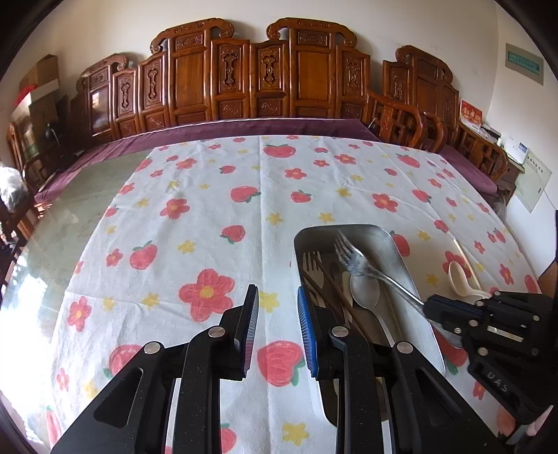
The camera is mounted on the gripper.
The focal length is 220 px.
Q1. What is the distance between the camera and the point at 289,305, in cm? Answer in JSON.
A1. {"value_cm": 23}

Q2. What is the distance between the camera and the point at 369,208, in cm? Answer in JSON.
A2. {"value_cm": 36}

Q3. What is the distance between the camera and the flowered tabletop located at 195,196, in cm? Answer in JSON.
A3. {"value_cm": 37}

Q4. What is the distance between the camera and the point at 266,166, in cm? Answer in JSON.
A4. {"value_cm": 44}

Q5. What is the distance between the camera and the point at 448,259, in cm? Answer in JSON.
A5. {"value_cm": 28}

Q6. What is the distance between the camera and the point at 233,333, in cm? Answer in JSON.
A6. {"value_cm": 8}

